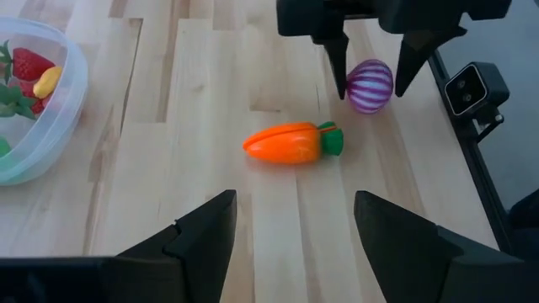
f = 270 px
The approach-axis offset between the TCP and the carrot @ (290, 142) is 5 in.
